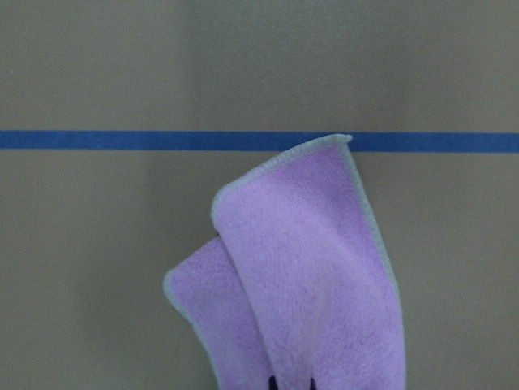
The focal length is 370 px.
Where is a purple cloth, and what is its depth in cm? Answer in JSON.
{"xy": [289, 296], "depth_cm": 17.9}
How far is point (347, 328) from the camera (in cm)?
18.1
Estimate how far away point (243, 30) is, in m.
0.189
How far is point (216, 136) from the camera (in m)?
0.198
